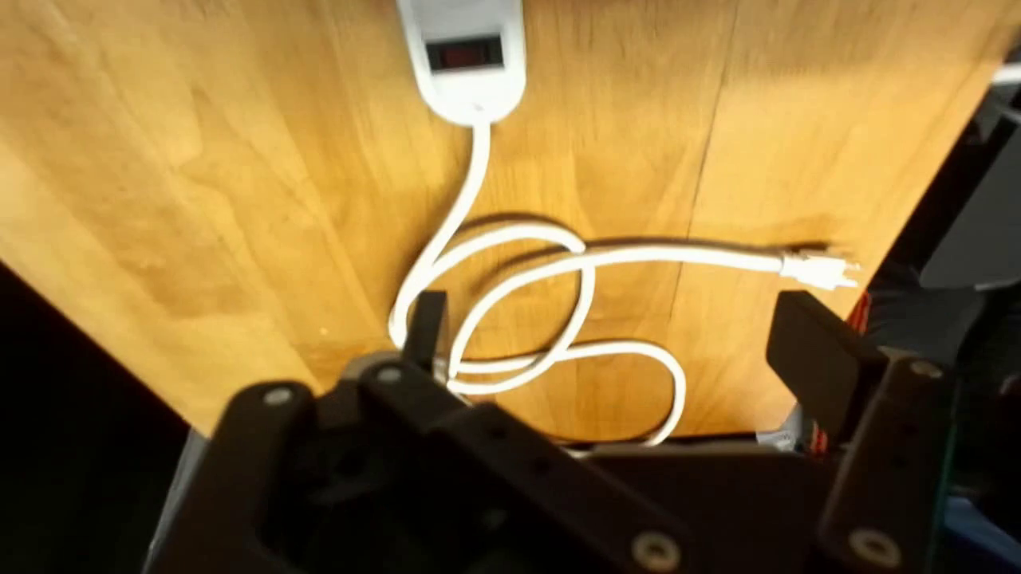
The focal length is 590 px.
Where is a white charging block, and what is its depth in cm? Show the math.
Position in the image: (466, 33)
Endpoints: (411, 62), (525, 62)
Size in the image = 525 - 411 = 114 px
True size ≈ 5.0 cm
Depth = focal length × true size / size in the image = 590 × 5.0 / 114 = 25.9 cm
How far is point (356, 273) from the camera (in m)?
0.407
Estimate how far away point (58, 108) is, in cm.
30.0
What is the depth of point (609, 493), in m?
0.074
